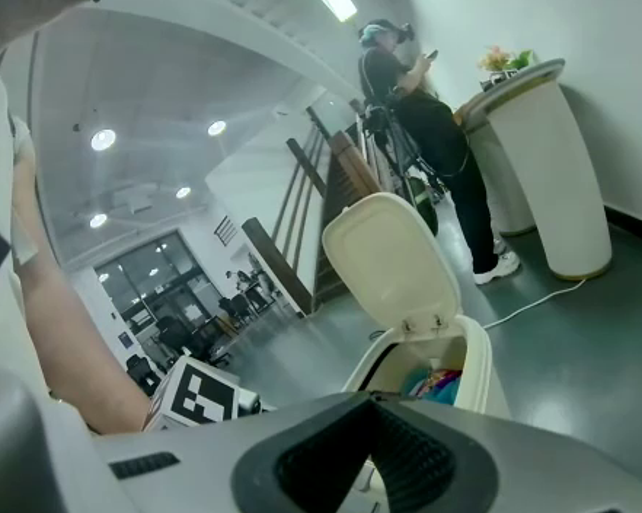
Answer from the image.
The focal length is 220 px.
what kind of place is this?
it's an indoor office-like space with a shiny greenish-grey floor and a staircase.

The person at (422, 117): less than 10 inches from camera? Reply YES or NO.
NO

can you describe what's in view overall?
a gripper is in the foreground, with an open cream bin holding some colorful stuff just beyond it. someone in dark clothes and a cap stands near a pale curved desk with flowers on top, looking at a handheld device. there's a staircase and some office chairs further back.

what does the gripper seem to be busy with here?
it looks like it's being used around an open bin, maybe to put something in or take something out.

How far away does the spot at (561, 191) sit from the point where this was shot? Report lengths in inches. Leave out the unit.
19.0

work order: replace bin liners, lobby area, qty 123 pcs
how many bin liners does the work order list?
123 pcs

